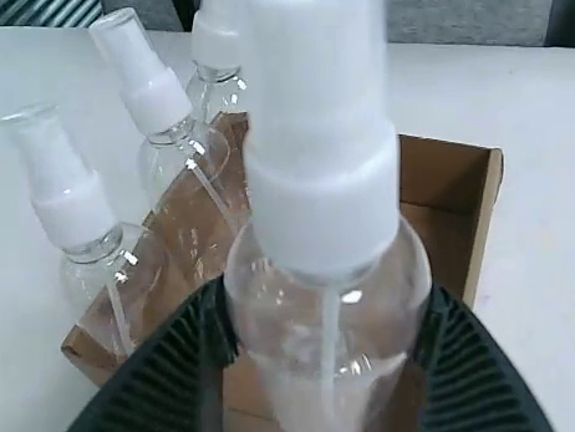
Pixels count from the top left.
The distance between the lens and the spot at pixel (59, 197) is 0.167 metres.
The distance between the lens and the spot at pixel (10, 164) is 0.411 metres.
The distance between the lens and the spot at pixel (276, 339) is 0.118 metres.
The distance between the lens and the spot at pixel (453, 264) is 0.296 metres.
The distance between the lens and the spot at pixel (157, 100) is 0.205 metres.
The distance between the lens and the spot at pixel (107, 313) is 0.199 metres.
